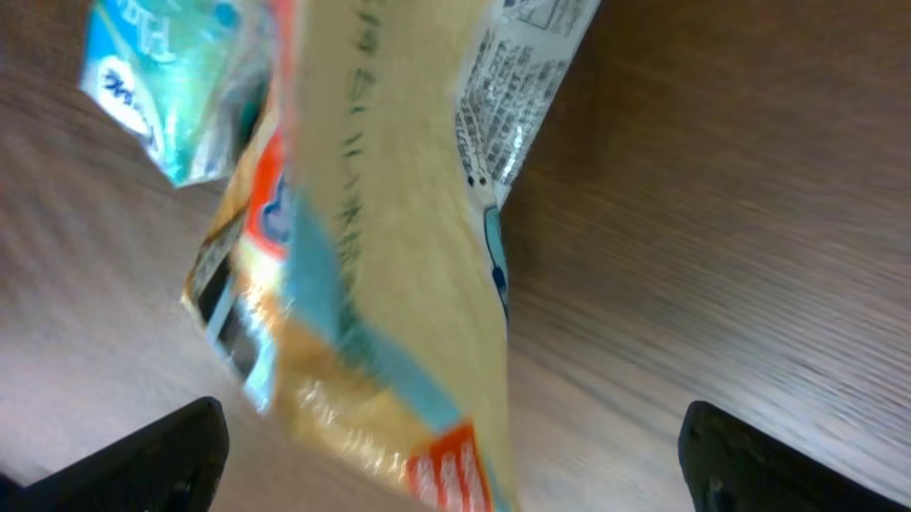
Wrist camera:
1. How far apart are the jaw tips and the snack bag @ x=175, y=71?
~118 millimeters
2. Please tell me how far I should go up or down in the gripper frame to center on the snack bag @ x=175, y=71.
up by 65 millimeters
